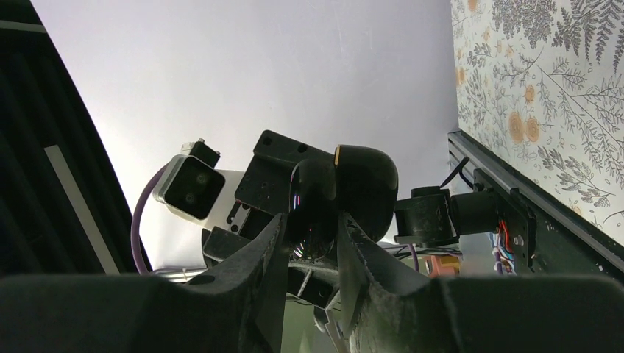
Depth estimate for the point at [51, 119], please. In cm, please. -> Somewhere near 188.7 cm.
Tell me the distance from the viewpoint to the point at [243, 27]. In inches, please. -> About 28.1 in.
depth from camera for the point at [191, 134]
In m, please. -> It's about 0.828 m away.
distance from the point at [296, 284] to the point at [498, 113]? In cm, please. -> They're about 37.8 cm apart.
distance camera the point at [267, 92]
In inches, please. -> It's roughly 30.0 in from the lens.
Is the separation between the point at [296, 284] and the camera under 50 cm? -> yes
